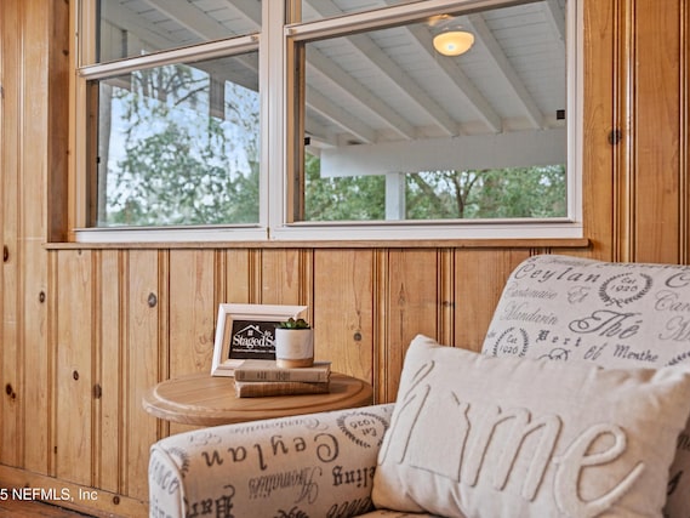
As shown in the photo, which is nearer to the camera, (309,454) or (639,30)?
(309,454)

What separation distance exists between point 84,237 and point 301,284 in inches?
39.3

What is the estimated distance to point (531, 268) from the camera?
127cm

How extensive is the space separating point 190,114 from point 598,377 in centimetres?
169

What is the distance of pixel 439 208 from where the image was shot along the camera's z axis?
171cm

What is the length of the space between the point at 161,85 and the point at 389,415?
1580 mm

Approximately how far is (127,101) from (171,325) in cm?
91

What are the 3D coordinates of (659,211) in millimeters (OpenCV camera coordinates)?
(755, -114, 1393)

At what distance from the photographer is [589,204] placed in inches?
58.1

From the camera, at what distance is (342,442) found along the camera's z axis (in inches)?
41.2

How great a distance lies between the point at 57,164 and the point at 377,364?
148cm

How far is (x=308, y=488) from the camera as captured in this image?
0.99 m

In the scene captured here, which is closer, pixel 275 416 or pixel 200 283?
pixel 275 416

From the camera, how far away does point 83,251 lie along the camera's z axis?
2.17 metres

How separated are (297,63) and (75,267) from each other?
1.12m

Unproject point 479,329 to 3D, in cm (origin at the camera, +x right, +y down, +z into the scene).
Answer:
(36, 19, 157)

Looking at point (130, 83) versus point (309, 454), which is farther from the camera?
point (130, 83)

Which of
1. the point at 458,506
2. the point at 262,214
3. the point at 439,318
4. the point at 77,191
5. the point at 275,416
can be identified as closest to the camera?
the point at 458,506

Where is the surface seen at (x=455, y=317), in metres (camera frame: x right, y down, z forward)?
(0.30, 0.16, 1.60)

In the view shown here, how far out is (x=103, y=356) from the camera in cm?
212

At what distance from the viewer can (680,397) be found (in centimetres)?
83

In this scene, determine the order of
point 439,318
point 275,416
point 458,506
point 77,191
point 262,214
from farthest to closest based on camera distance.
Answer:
point 77,191 > point 262,214 > point 439,318 > point 275,416 > point 458,506

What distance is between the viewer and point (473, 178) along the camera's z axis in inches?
65.6
